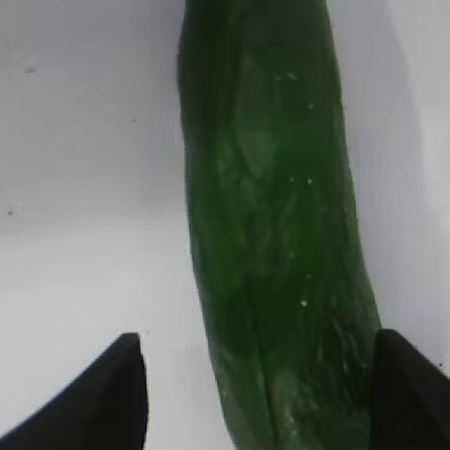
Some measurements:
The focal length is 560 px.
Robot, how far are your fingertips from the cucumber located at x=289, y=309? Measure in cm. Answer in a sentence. The gap between the jaw tips and the cucumber located at x=289, y=309 is about 1.6 cm.
